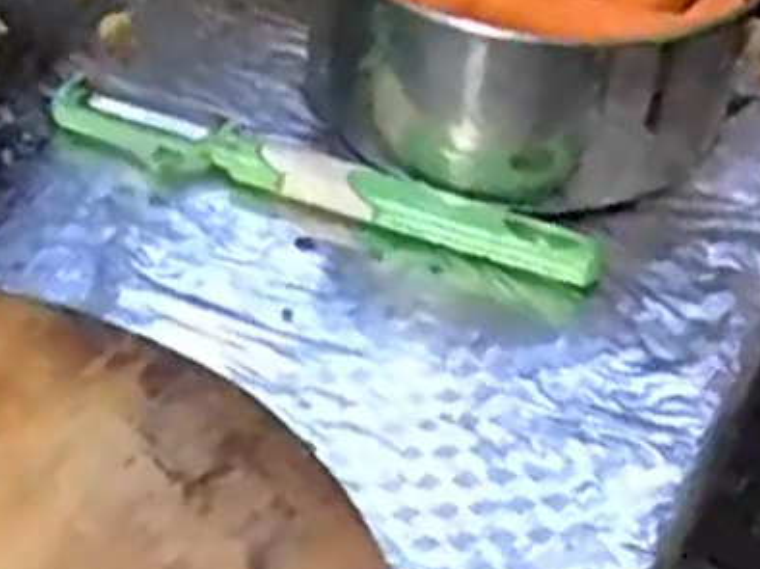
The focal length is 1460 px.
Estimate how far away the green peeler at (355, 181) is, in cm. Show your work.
Edges: (52, 102), (598, 270)
True span ≈ 17.2 cm
Span in the image = √((598 - 52)² + (270 - 102)²) = 571 px
Distance = focal length · true span / span in the image = 1460 · 17.2 / 571 = 44.0 cm
